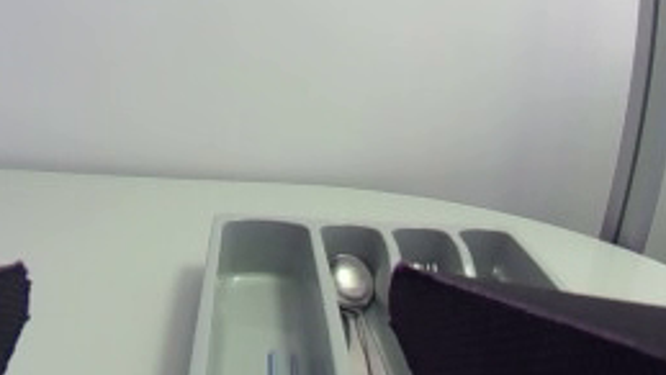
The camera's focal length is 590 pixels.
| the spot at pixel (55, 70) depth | 71 cm |
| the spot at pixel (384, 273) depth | 49 cm |
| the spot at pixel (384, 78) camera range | 82 cm |
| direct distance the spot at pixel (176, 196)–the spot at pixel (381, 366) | 40 cm |
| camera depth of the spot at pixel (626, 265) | 63 cm |
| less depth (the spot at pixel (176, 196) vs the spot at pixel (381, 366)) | the spot at pixel (381, 366) |
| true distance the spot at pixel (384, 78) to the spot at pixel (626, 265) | 42 cm |
